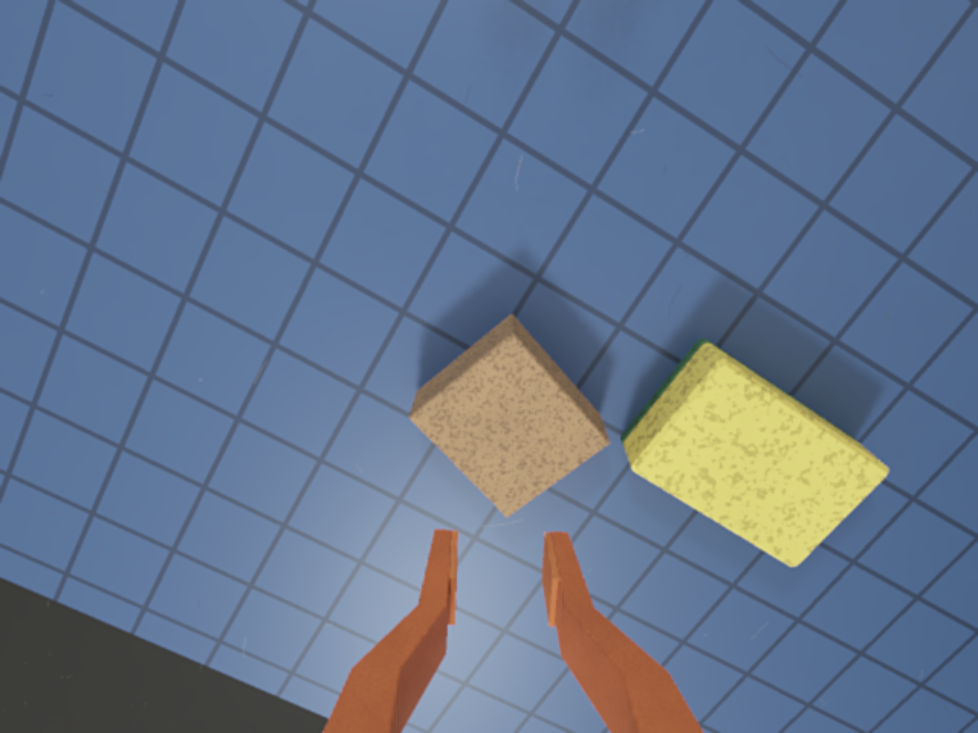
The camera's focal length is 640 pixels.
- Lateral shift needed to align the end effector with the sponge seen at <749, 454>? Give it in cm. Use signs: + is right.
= +11
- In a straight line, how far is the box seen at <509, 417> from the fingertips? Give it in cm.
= 10
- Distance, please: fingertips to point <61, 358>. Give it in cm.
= 24
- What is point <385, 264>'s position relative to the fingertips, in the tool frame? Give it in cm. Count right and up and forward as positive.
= -5, +5, +13
